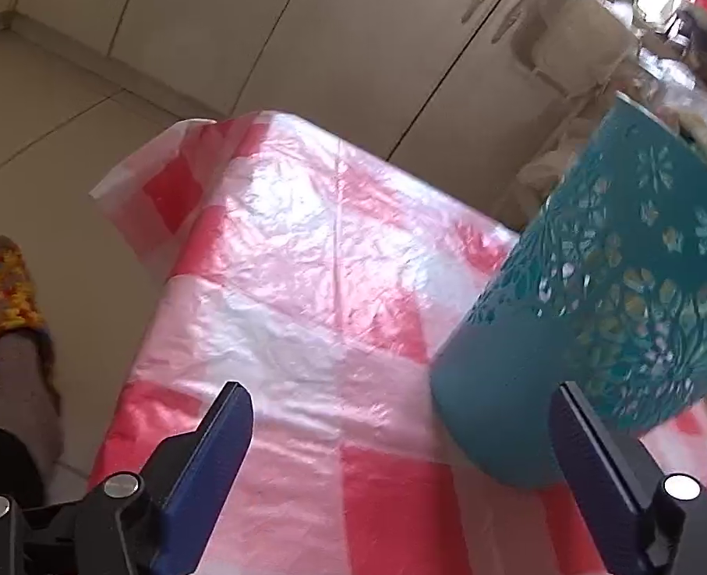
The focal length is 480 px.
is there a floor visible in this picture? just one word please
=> Yes
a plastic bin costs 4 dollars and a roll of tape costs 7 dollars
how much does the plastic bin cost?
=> The plastic bin costs 4 dollars.
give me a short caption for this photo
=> Teal container on a checked tablecloth
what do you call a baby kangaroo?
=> A joey
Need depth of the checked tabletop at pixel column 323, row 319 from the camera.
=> 22.6 cm
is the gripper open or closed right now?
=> The gripper is open.
